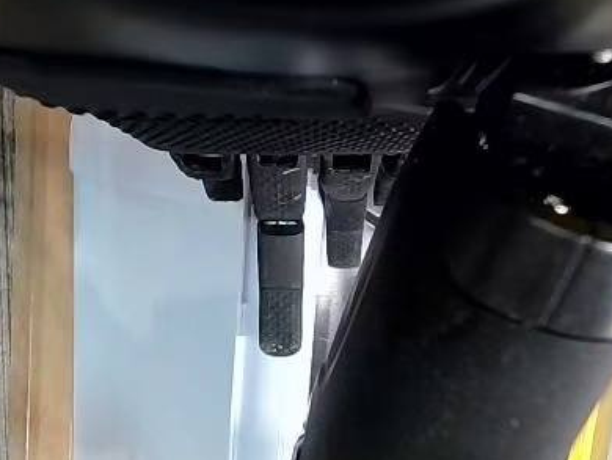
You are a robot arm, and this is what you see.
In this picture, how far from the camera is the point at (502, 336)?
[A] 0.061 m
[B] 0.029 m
[A]
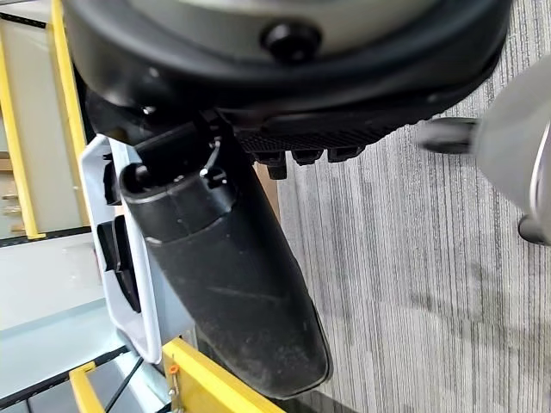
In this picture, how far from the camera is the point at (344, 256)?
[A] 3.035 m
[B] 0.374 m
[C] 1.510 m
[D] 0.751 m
[D]
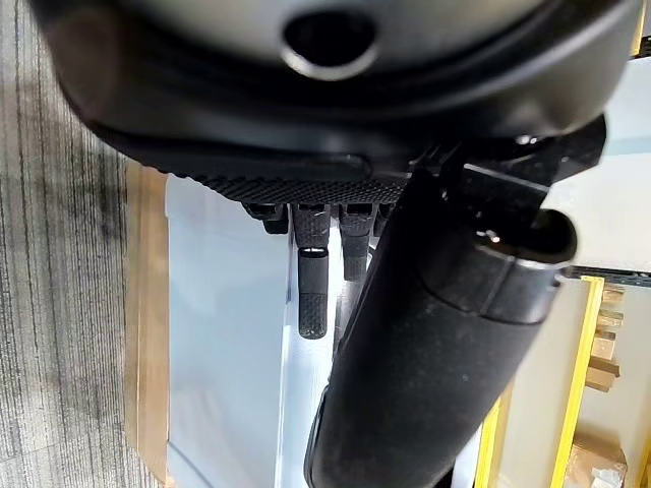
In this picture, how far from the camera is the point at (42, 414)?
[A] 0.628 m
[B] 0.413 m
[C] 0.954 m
[B]
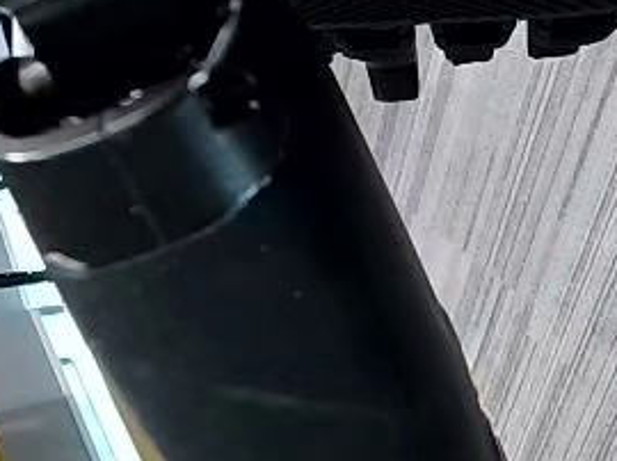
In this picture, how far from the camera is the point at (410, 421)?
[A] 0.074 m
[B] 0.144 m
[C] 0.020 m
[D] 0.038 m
[A]
